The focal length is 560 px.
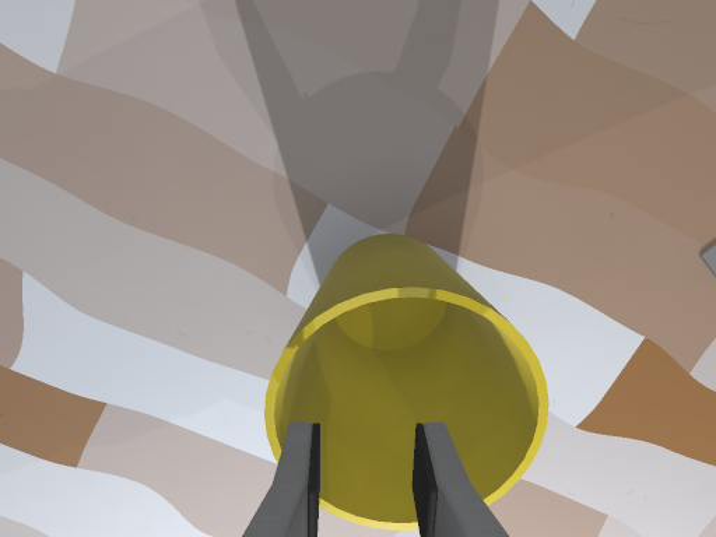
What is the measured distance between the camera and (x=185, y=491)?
303 mm

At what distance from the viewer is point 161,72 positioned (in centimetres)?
23.1

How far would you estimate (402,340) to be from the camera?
26.8 centimetres

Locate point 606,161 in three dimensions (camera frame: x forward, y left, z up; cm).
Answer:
(24.4, -10.9, 4.7)

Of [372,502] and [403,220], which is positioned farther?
[403,220]

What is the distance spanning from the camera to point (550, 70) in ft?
0.76

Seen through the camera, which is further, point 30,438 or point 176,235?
point 30,438

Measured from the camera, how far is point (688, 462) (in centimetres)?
29.8

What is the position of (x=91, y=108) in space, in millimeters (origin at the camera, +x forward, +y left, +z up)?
(236, 113, 68)

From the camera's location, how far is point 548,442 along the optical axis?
0.962ft

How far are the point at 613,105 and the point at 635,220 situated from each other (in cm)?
5.3

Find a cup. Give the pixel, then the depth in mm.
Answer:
[404,381], 248 mm

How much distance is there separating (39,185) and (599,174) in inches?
9.75

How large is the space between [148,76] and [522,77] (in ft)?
0.51

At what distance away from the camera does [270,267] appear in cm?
26.0

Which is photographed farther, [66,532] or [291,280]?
[66,532]

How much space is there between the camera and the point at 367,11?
223 mm

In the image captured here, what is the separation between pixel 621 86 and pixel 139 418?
27.7 centimetres
